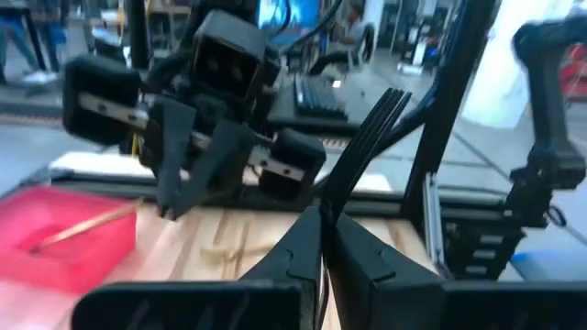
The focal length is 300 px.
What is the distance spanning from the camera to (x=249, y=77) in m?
0.212

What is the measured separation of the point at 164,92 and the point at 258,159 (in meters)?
0.084

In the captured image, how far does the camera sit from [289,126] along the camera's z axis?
2.861 ft

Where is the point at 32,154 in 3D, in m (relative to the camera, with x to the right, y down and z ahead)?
(-2.069, -0.104, 2.306)

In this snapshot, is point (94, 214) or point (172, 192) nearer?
point (172, 192)

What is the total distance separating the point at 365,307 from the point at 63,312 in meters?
0.440

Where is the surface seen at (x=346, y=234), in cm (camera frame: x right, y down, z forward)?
(1.4, 1.8, 8.2)

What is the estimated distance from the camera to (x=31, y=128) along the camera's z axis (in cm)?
267.9

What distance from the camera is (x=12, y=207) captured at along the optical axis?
0.439 meters

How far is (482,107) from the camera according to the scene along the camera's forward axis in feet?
12.624

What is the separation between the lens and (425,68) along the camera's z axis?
18.117 feet

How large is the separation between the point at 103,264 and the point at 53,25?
458.0 centimetres

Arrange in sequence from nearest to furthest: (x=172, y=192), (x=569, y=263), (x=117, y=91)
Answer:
1. (x=172, y=192)
2. (x=117, y=91)
3. (x=569, y=263)

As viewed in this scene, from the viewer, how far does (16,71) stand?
11.877 feet

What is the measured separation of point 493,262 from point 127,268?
0.673 m

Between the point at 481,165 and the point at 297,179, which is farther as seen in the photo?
the point at 481,165

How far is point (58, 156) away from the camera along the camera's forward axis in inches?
91.07

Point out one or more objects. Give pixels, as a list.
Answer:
- dark metal fork (367, 137)
